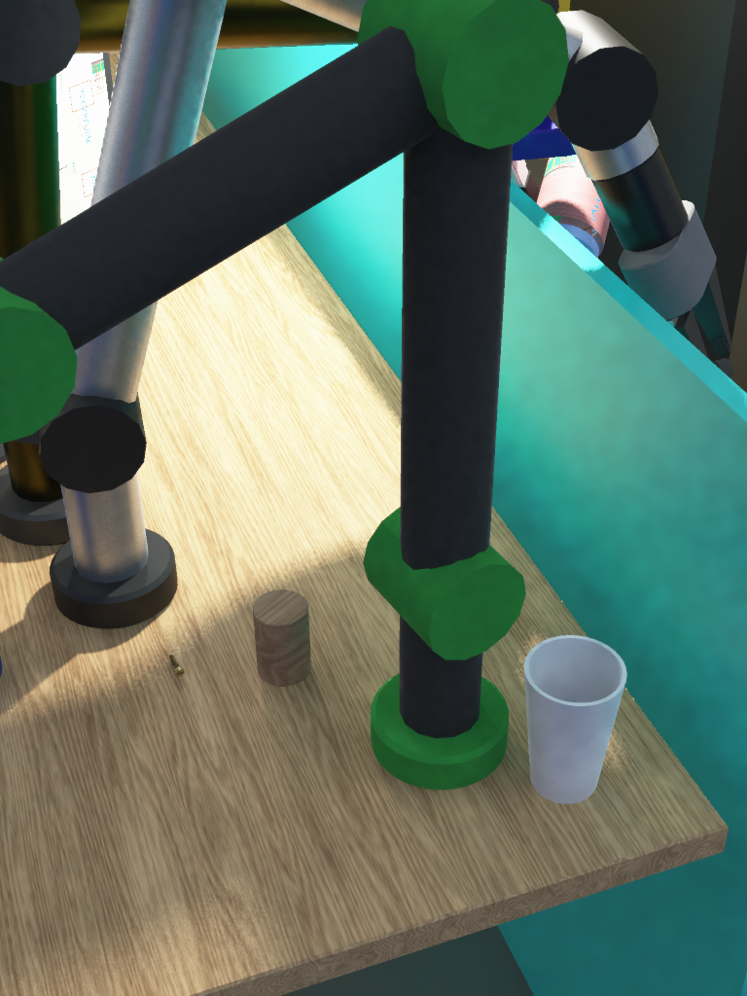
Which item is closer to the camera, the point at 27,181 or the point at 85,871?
the point at 85,871

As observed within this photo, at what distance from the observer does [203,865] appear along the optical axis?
0.953 metres

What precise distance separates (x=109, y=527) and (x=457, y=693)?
1.070 ft

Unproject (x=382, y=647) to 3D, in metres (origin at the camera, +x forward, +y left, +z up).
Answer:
(1.130, -0.008, -0.123)

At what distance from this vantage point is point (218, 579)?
3.943 feet

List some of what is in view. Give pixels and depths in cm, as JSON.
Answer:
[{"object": "cylinder", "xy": [282, 637], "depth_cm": 106.2}]

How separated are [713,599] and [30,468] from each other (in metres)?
0.597

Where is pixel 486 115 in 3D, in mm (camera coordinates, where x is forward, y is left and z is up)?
(711, -58, 198)

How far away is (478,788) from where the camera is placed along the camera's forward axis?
100.7cm

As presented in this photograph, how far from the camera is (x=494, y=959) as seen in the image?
1655 millimetres

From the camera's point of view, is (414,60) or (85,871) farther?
(85,871)

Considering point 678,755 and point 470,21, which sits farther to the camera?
point 678,755

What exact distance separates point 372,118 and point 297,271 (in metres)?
0.968

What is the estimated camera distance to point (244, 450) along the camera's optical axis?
136.1 cm

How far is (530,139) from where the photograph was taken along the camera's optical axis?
4.072ft

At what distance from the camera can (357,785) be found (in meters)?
1.011

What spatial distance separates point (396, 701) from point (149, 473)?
1.378 feet

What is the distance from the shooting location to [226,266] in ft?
5.517
